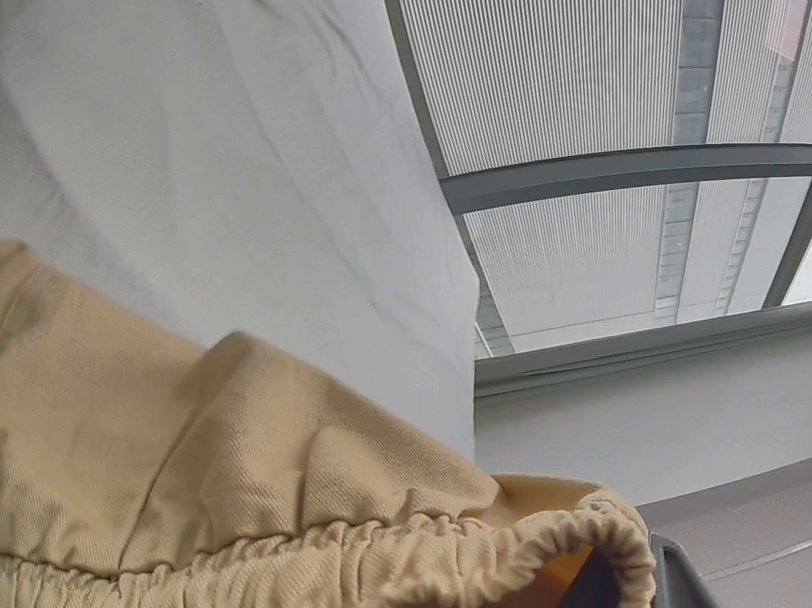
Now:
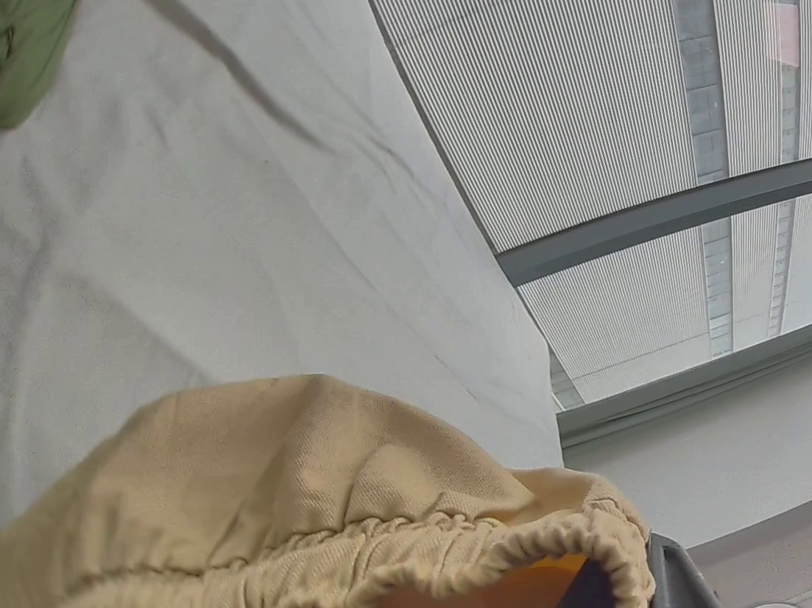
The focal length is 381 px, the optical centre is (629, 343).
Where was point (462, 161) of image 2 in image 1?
[423, 70]
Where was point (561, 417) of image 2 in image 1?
[482, 363]
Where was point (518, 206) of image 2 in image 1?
[480, 135]
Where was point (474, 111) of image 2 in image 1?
[446, 19]
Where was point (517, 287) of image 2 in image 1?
[458, 217]
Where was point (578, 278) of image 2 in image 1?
[523, 217]
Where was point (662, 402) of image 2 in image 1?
[591, 364]
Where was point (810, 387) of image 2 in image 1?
[742, 373]
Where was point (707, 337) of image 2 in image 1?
[651, 315]
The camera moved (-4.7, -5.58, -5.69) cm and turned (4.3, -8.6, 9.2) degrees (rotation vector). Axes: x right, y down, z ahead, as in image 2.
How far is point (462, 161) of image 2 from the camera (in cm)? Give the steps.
Same point in image 1: (423, 70)
Lens distortion: too large to triangulate
Depth ≈ 110.9 cm
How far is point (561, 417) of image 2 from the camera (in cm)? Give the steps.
Same point in image 1: (482, 363)
Lens distortion: small
Corrected for the turn = (482, 363) rotated by (-4.3, 8.6, -9.2) degrees = (550, 408)
Shift in x = 550 − 561 = -11 px
Pixels from centre = 550 − 629 = -79 px
Depth = (focal length × move right − pixels from centre × move ahead) ÷ shift = (381 × (-4.7) − (-79) × (-5.69)) ÷ (-11) = (-1790.7 − 449.51) ÷ (-11) = -2240.21 ÷ (-11) = 203.7 cm
